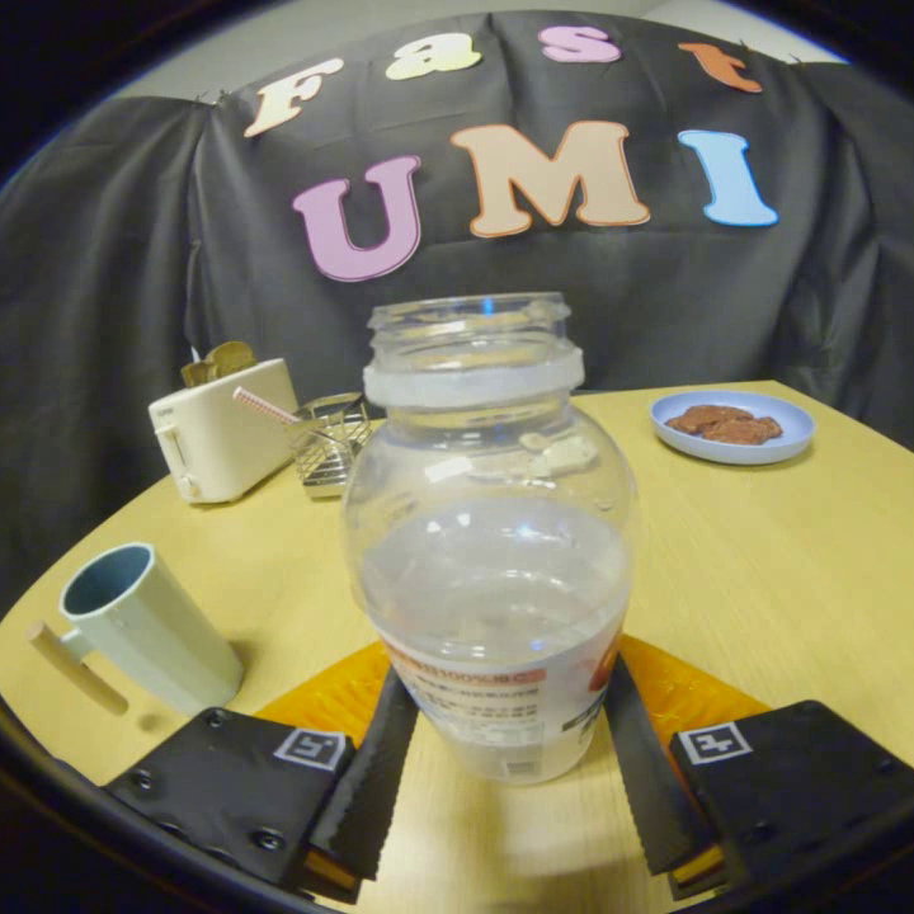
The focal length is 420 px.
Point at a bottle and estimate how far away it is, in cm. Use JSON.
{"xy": [491, 524], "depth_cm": 7.3}
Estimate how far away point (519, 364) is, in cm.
7.1
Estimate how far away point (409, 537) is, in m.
0.074
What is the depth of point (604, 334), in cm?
71.3
